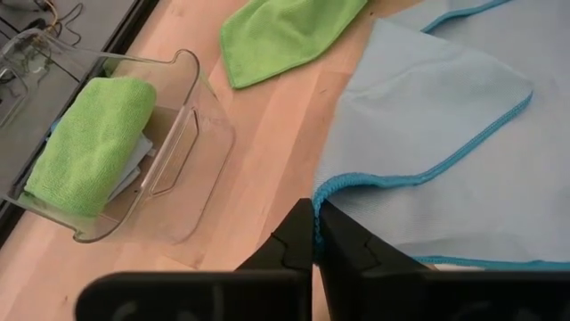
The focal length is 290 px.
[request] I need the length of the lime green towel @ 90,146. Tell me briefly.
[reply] 14.5 centimeters end to end.
